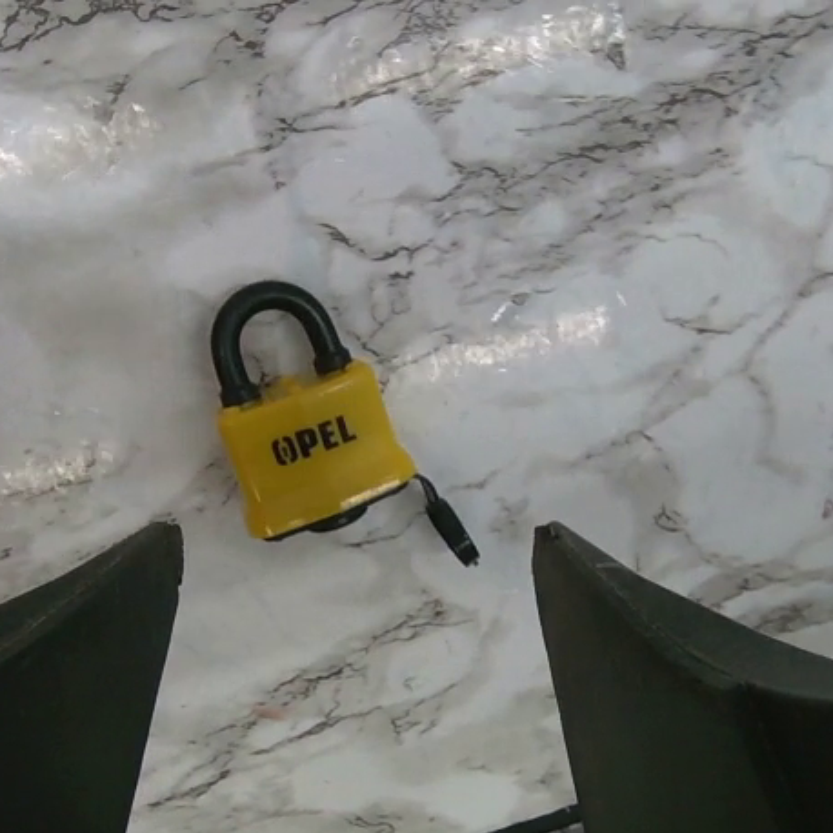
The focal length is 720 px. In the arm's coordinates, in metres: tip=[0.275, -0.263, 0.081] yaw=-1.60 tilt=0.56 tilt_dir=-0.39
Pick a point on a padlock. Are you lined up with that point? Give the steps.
Padlock: at (315, 450)
Spot straight below the gripper: (328, 463)
Offset right in the image ≈ -0.003 m
Offset up in the image ≈ 0.003 m
Image right, in the arm's axes = (cos(yaw), sin(yaw)) = (cos(-1.60), sin(-1.60)) = (-0.029, -1.000)
Image up, in the arm's axes = (-sin(yaw), cos(yaw)) = (1.000, -0.029)
Move = offset right × image right + offset up × image up = -0.003 × (-0.029, -1.000) + 0.003 × (1.000, -0.029) = (0.003, 0.003) m
Target = tip + move = (0.275, -0.263) + (0.003, 0.003) = (0.278, -0.260) m
Length of the move = √(0.003² + 0.003²) = 0.004 m
Lined up (within 0.02 m)? 0.004 < 0.02, so yes
